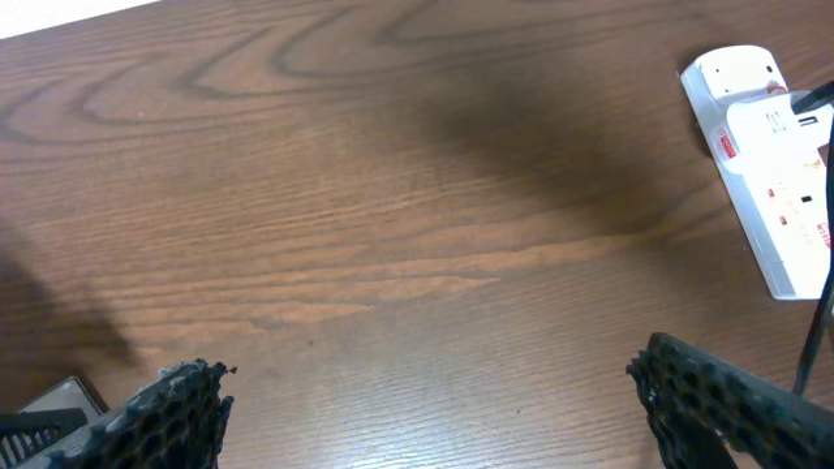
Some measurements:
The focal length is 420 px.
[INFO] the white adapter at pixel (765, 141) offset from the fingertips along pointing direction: 23 cm
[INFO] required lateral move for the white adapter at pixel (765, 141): Right
